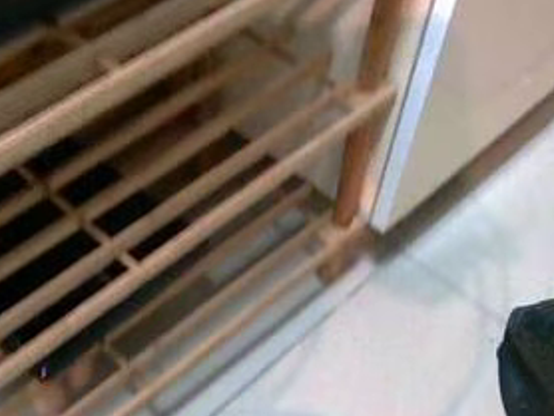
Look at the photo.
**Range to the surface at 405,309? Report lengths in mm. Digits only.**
884

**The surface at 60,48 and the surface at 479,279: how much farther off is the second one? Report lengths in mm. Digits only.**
443

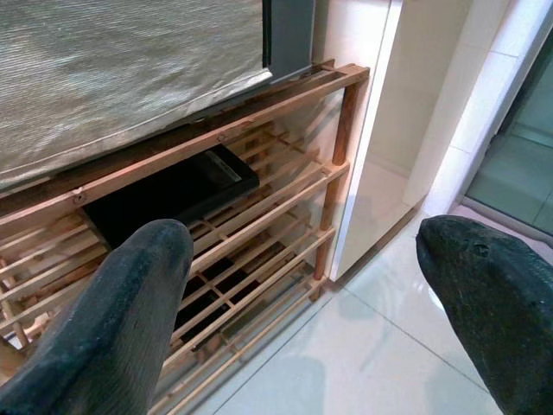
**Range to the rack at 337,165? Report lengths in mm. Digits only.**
667

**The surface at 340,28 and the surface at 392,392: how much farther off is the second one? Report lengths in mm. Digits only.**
222

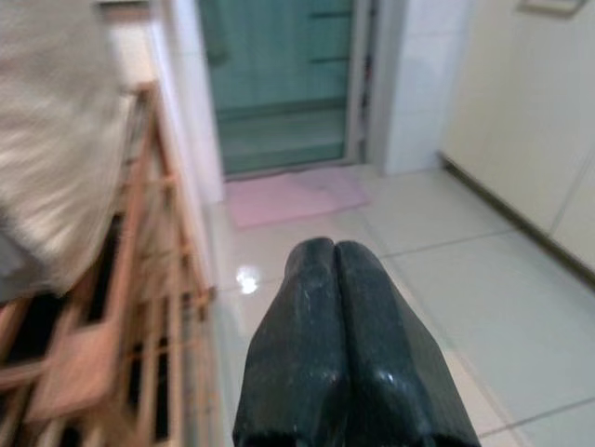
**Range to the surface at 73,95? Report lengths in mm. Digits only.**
342

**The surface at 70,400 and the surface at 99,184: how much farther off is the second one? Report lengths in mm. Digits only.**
119

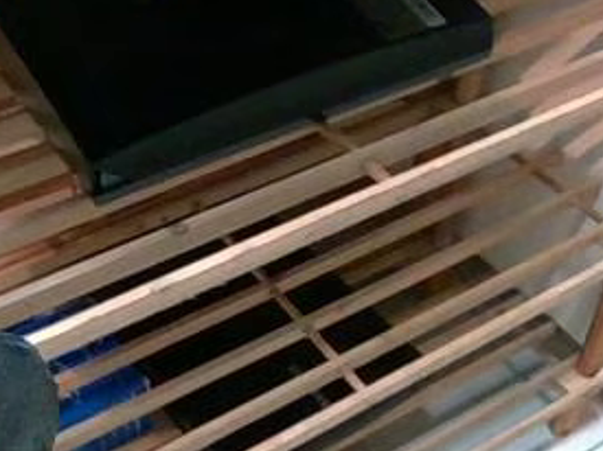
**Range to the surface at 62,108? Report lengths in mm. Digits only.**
451

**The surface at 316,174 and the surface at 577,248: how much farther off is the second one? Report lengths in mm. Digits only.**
242

